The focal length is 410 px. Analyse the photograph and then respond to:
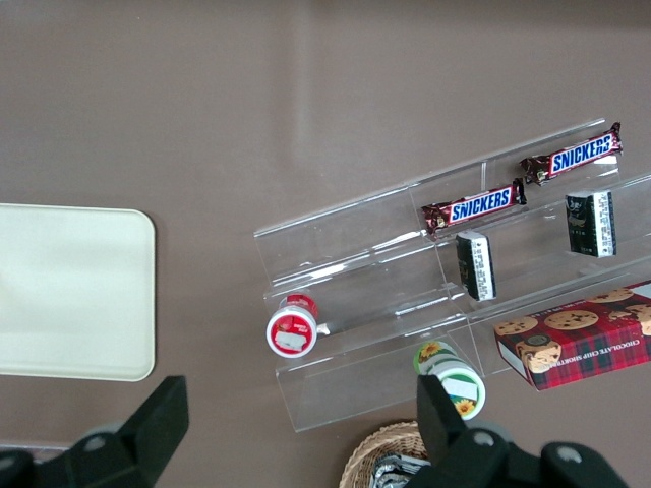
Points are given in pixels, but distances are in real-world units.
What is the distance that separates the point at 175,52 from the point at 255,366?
46.5cm

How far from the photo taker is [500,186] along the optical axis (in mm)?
544

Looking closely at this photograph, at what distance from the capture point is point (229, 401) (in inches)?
24.18

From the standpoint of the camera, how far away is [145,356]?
0.609 m

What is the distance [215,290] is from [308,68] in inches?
13.60

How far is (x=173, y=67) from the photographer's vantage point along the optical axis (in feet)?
1.861

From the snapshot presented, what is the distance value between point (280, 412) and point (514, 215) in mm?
448

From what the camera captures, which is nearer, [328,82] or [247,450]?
[328,82]

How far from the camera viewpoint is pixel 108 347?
2.008 feet

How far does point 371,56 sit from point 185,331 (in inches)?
18.89

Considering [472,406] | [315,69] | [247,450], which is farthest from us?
[247,450]

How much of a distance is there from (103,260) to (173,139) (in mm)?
207

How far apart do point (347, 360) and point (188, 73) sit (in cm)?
45.0

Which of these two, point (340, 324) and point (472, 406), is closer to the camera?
point (472, 406)

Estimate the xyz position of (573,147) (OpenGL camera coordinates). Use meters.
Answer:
(0.295, 0.114, -0.497)

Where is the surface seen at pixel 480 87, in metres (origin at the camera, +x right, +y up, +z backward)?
(0.207, 0.213, -0.563)

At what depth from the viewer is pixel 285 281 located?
0.590 meters

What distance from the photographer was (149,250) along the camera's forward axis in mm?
593

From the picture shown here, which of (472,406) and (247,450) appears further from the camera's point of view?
(247,450)

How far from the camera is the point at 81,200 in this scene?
0.591m

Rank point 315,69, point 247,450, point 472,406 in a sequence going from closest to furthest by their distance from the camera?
point 472,406 < point 315,69 < point 247,450

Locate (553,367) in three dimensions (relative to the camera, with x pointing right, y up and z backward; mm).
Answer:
(197, -112, -360)

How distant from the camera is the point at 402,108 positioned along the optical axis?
0.566 m
